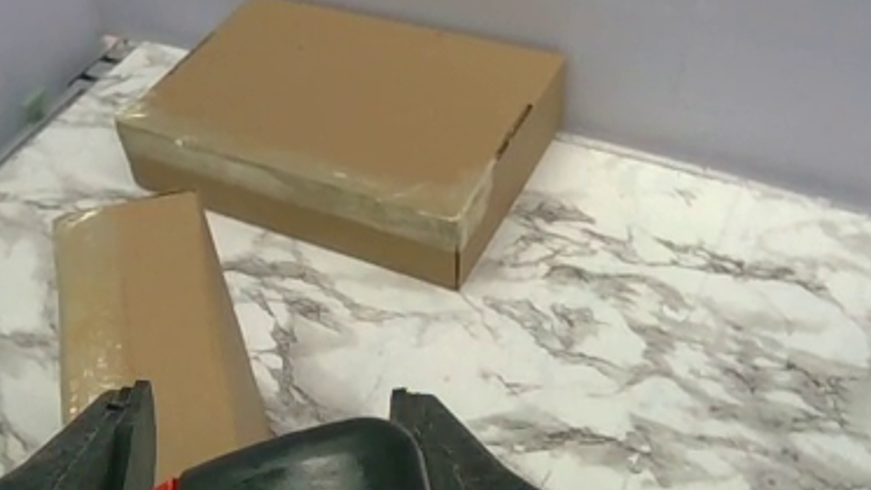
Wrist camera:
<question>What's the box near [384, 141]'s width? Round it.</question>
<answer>26 cm</answer>
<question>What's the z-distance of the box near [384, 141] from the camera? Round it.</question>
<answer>59 cm</answer>
